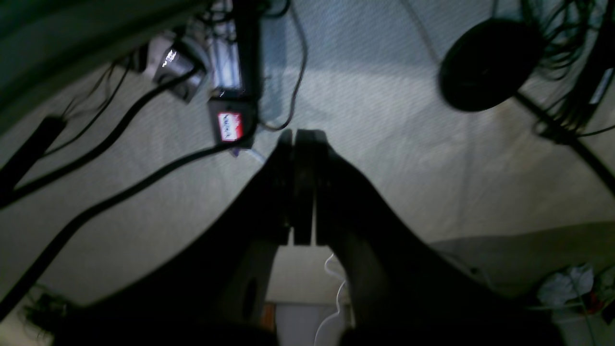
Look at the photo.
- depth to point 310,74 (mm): 251
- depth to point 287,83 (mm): 256
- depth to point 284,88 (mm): 259
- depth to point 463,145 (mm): 298
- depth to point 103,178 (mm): 320
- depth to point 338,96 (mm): 263
